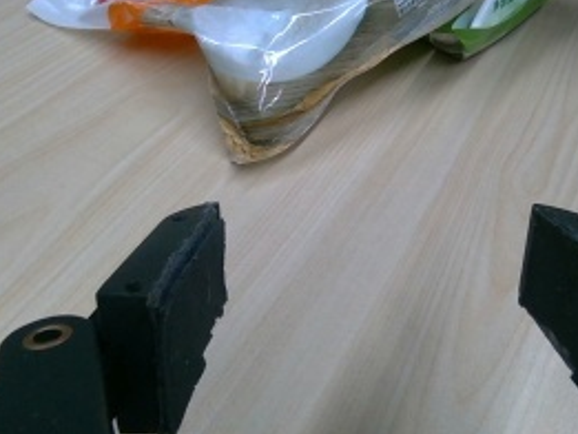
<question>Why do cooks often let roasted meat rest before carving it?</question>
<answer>Resting helps the meat hold on to its juices when it is cut.</answer>
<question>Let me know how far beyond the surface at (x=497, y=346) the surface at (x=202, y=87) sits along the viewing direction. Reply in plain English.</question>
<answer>Looks like 87mm.</answer>
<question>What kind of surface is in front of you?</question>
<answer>A light wood-grain tabletop</answer>
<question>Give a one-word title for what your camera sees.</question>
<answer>Packages</answer>
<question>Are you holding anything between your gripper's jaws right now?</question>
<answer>No, there is nothing between the jaws.</answer>
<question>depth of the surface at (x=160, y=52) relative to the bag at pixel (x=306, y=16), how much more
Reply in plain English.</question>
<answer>56mm, approximately.</answer>
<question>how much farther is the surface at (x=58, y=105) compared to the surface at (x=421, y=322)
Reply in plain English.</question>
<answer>Depth difference is 76mm.</answer>
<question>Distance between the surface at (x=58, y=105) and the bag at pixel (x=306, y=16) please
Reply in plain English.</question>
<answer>About 126mm apart.</answer>
